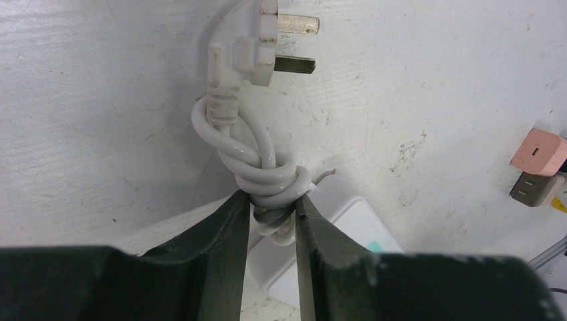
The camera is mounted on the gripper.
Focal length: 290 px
Q: What is the depth value of the pink adapter at <540, 150>, in inches?
A: 11.1in
Q: distance pixel <428, 185> and pixel <358, 144>
Answer in inches.
A: 4.1in
Q: The black adapter at <532, 190> is how far from the pink adapter at <540, 150>, in inches?
A: 2.4in
Q: Distance, pixel <236, 254> to pixel <245, 21>, in inches?
A: 3.3in
Q: how far is it pixel <537, 48> to pixel <246, 70>
Answer in inches.
A: 10.0in
Q: how far away is pixel <428, 185> from the camera in this shot
Answer in inches.
A: 9.7in
